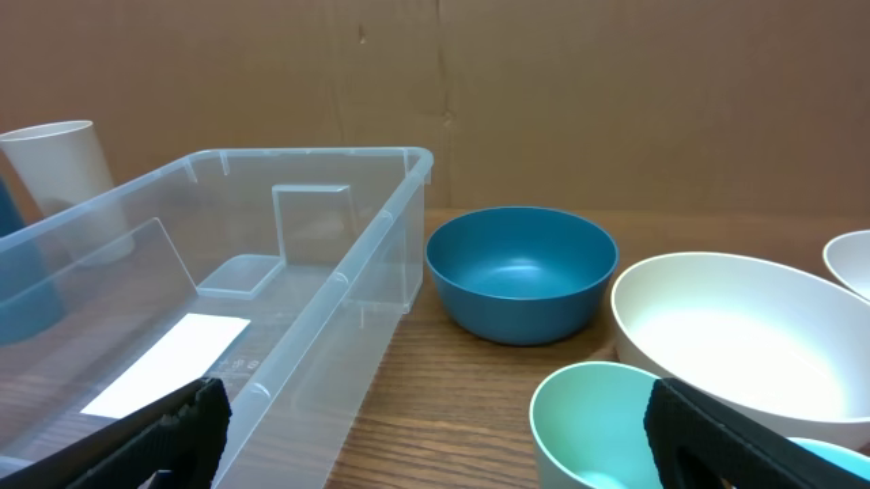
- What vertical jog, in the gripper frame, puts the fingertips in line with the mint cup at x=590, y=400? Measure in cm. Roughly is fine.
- 11 cm down.
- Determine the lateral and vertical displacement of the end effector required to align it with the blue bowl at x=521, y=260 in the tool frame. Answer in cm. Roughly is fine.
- 9 cm right, 14 cm down.
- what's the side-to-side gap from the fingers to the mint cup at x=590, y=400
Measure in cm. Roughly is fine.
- 9 cm right.
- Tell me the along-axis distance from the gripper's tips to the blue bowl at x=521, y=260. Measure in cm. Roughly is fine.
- 35 cm.
